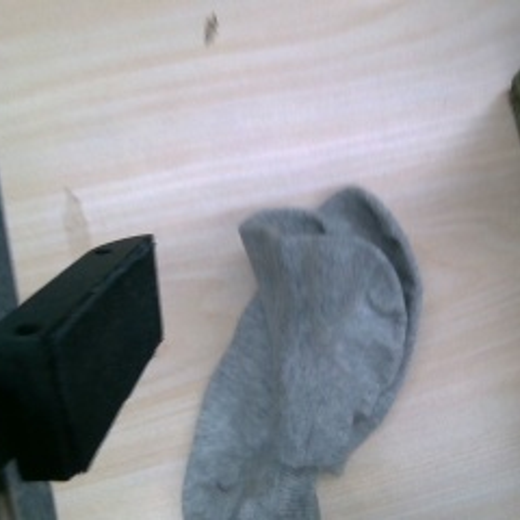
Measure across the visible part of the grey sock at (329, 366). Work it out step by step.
Physical size ~ 7.7 cm
Edges: (231, 344), (400, 382)
Size in the image = sqrt((400 - 231)**2 + (382 - 344)**2) = 173 px
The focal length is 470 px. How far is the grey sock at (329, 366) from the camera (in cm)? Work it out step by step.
Distance = focal length * physical size / size in the image = 470 * 7.7 / 173 = 20.9 cm
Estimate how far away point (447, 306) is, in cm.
21.6
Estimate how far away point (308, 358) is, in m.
0.21
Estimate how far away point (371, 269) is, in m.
0.21
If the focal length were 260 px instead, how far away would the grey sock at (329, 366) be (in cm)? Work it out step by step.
Distance = focal length * physical size / size in the image = 260 * 7.7 / 173 = 11.6 cm
